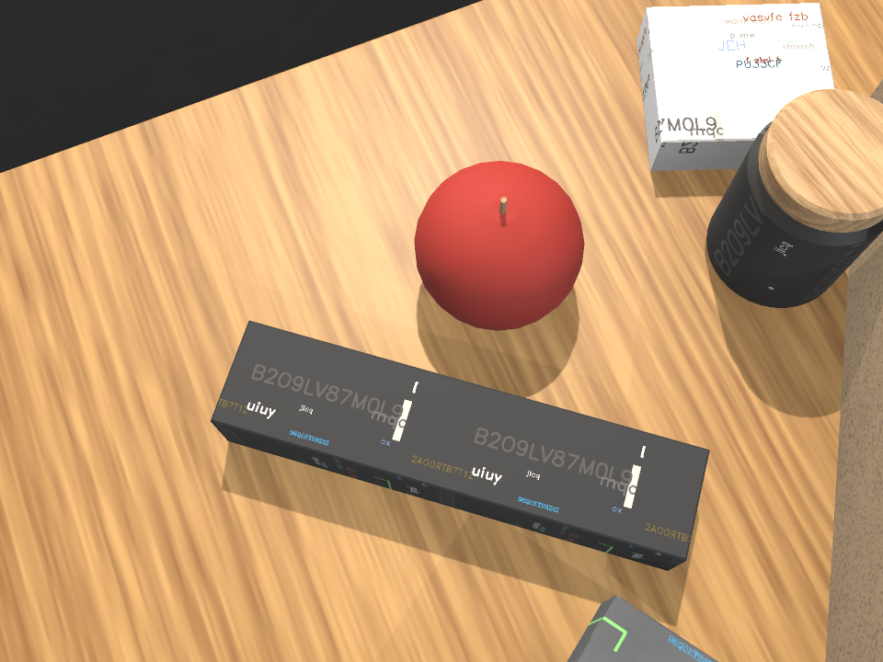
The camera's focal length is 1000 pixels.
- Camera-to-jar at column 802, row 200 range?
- The camera's distance to the jar at column 802, row 200 comes out to 38 centimetres.
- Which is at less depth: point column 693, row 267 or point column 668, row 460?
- Between point column 693, row 267 and point column 668, row 460, the one closer to the camera is point column 668, row 460.
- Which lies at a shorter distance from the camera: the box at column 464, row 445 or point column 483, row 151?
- In the comparison between the box at column 464, row 445 and point column 483, row 151, the closer to the camera is the box at column 464, row 445.
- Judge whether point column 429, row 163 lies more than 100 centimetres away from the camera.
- no
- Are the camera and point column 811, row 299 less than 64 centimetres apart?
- yes
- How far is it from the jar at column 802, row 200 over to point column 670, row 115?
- The 3D distance between the jar at column 802, row 200 and point column 670, row 115 comes to 11 centimetres.
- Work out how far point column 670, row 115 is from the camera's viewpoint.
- The depth at point column 670, row 115 is 47 centimetres.
